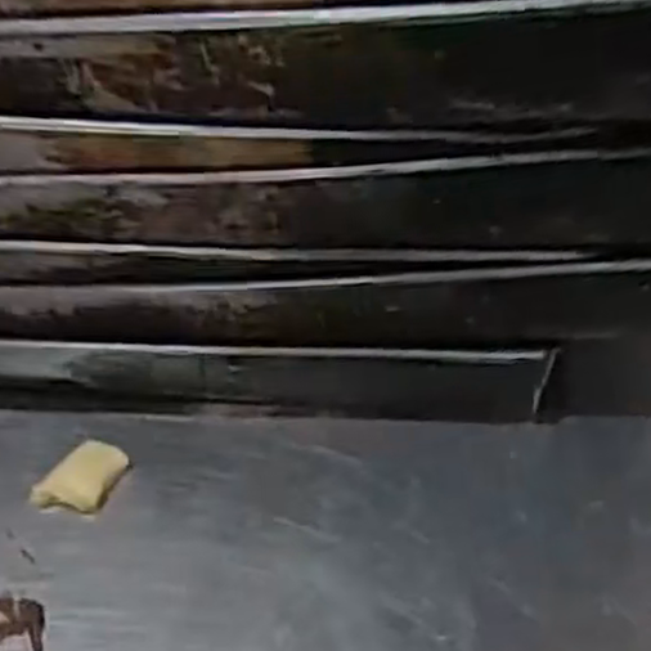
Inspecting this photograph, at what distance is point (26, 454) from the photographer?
0.615 meters

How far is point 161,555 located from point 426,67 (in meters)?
0.305

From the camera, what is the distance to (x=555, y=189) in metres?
0.501

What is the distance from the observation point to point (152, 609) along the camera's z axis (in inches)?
21.54

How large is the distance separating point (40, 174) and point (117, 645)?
0.251 m

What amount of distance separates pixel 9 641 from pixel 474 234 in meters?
0.332

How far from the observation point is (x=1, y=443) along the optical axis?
24.39 inches

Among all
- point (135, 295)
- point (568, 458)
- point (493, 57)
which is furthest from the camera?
point (568, 458)

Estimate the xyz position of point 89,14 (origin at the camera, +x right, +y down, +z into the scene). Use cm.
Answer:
(-10.0, -12.9, 44.5)

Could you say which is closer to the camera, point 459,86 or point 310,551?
point 459,86

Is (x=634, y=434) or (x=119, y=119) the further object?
(x=634, y=434)

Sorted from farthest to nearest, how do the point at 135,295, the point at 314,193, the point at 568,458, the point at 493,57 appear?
the point at 568,458 → the point at 135,295 → the point at 314,193 → the point at 493,57

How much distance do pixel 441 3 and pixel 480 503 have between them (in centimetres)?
29.3

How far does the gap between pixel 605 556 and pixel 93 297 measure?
33.1 cm

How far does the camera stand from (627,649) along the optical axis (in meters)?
0.529

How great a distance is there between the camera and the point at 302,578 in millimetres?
558

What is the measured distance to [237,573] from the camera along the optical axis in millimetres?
562

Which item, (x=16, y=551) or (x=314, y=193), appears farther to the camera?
(x=16, y=551)

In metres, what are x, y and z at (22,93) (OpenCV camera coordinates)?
(-0.137, -0.103, 0.472)

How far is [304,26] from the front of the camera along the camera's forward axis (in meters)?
0.435

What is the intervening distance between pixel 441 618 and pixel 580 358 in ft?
0.673

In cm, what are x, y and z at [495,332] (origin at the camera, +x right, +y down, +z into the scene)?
(9.8, 0.5, 57.3)

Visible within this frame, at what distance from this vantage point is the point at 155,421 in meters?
0.637
